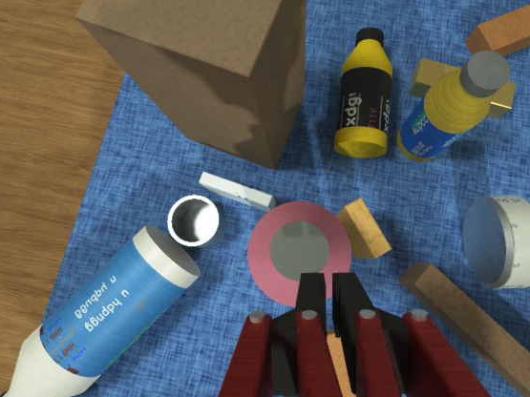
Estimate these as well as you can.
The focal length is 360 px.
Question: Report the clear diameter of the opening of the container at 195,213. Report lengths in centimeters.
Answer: 4.2

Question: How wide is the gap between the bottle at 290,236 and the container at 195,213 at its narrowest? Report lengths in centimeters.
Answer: 4.7

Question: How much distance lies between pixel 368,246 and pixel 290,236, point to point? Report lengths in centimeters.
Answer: 11.9

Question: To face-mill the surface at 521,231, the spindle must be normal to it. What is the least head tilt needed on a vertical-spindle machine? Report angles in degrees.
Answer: 8

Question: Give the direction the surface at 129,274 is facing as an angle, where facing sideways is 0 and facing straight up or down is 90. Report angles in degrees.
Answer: 85

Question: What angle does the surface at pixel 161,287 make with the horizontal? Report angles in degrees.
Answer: 43

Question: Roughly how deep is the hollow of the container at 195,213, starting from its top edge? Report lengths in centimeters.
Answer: 3.5

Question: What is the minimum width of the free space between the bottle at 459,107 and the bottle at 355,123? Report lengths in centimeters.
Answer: 1.6

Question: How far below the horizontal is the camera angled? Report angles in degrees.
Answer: 79

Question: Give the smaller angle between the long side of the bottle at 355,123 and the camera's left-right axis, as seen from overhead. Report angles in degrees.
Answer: 82

